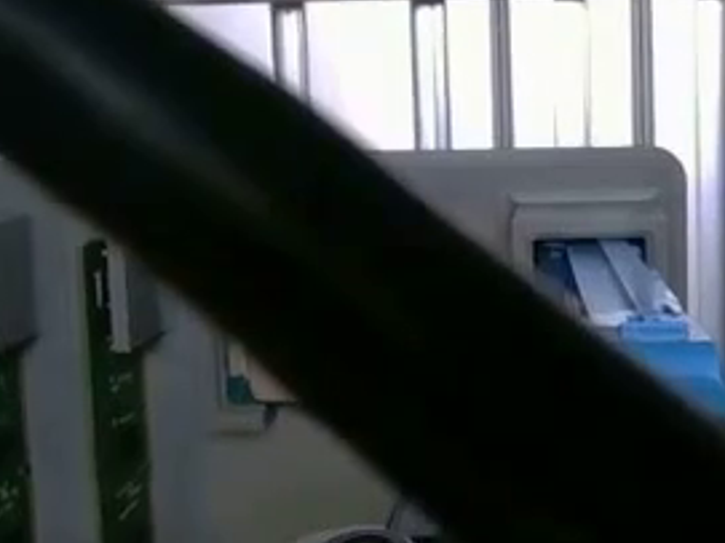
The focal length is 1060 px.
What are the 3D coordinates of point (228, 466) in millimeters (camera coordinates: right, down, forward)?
(-36, 55, 315)

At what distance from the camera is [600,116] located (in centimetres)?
29.0

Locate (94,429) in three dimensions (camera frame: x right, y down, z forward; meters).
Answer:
(-0.068, 0.040, 0.294)

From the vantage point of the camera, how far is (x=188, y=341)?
0.31m

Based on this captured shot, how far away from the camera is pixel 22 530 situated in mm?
322

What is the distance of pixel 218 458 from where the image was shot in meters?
0.32

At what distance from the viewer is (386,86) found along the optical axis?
30.0 centimetres

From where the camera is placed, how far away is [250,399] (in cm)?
30.3

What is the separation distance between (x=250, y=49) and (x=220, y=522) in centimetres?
13.5

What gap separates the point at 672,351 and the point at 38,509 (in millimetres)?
235

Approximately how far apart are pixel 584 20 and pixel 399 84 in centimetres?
5.5

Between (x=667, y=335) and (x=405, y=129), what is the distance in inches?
6.60

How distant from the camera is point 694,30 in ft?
0.93

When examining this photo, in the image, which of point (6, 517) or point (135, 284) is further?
point (6, 517)

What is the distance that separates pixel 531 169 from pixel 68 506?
0.16 meters

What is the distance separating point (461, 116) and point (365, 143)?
2.8cm

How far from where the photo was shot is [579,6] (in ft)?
0.94

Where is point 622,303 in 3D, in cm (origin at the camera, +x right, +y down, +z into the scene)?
(4.7, 0.6, 18.7)

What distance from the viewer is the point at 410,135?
0.983 feet
